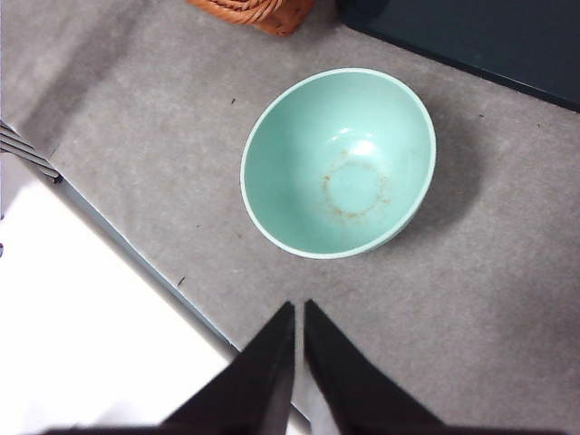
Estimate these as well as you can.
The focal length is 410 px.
Give me the range from the camera to the spot at <500, 384>. A rough figure will do. Say it as you would aloud.
=> Twenty-three centimetres.
what is distance between the spot at <191, 170> and the spot at <500, 384>
A rough figure will do. Say it as you would aloud.
=> Twenty-seven centimetres.
Depth check: is the spot at <239, 98> in front of the spot at <323, 92> from the camera's point of view?
=> No.
The spot at <323, 92> to the spot at <461, 70>, how far? A rough figure will do. Say it as you would aloud.
=> Ten centimetres.
Is distance camera to the spot at <184, 257> smaller than 13 centimetres?
=> No.
What's the distance from my viewpoint to the spot at <442, 71>? A rough figure will do. Say it as you would aloud.
=> Twenty-nine centimetres.
How far does the camera sit from the spot at <191, 170>? A rough figure will do. Say it as you would aloud.
=> Thirty-five centimetres.
Could you work out the distance between the spot at <442, 71> and the spot at <184, 257>? A rough figure will do. Say it as you would aloud.
=> Twenty-four centimetres.
